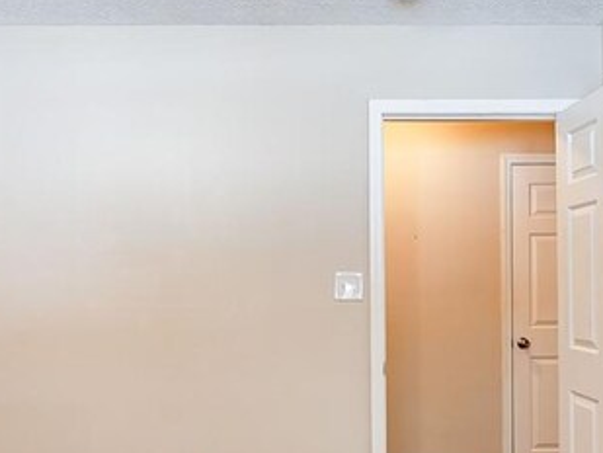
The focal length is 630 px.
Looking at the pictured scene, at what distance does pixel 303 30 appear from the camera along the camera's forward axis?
295cm

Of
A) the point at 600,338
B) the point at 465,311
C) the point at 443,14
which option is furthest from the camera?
the point at 465,311

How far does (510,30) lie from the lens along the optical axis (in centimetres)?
291

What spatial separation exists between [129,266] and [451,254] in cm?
210

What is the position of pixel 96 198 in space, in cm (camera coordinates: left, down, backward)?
(91, -11, -292)

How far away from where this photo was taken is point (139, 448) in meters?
2.78

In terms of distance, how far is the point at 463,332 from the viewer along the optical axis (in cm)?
399

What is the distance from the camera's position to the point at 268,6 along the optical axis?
9.06 ft

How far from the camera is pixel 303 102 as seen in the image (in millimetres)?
2929

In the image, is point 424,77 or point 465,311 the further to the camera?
point 465,311

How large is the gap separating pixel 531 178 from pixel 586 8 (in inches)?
57.9

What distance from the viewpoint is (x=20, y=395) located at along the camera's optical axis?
2.83 m

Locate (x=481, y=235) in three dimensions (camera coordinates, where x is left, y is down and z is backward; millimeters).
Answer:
(-1181, 62, -4054)

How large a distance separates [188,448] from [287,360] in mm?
594

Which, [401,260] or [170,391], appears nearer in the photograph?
[170,391]

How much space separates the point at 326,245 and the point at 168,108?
937 mm

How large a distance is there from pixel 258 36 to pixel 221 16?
19cm

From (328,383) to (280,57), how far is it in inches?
58.5

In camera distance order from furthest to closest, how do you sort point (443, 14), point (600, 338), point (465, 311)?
1. point (465, 311)
2. point (443, 14)
3. point (600, 338)

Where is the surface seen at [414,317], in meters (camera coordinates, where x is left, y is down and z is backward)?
(-0.74, 0.59, -4.00)

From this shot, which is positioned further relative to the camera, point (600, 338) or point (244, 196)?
point (244, 196)

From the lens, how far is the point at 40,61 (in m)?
3.00

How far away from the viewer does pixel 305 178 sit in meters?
2.89
